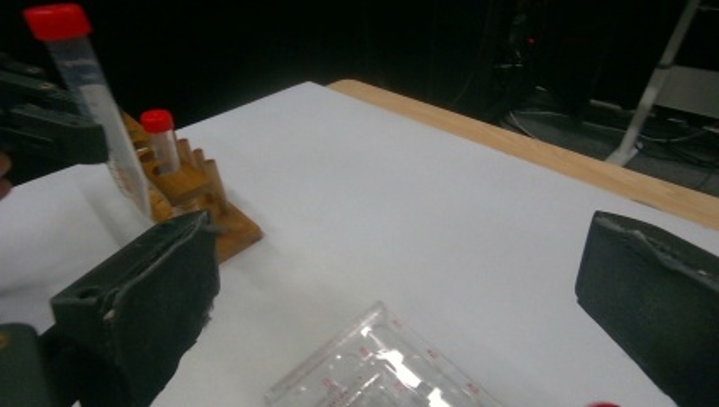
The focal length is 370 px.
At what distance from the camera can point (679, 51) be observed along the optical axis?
1.305 metres

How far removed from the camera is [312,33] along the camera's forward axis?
1.425 meters

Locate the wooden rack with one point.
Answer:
(207, 207)

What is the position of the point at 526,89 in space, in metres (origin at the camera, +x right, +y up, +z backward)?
(0.899, 0.612, -1.969)

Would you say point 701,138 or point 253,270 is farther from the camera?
point 701,138

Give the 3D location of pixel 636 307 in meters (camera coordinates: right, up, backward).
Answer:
(0.054, -0.021, -0.072)

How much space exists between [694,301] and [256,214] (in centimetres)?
36.7

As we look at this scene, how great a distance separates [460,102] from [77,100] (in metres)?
1.589

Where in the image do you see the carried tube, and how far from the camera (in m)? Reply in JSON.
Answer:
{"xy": [94, 109], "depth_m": 0.188}

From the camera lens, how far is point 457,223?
1.199 ft

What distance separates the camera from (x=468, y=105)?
5.314ft

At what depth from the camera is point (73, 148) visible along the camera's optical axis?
7.36 inches

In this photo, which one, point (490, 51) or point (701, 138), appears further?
point (701, 138)

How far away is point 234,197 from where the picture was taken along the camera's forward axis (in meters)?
0.415

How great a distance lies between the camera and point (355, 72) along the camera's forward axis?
167.8 centimetres

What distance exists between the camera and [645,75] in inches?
68.86

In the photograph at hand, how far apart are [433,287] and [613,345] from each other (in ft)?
0.427

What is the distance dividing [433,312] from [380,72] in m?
1.603

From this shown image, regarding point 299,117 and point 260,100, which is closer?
point 299,117
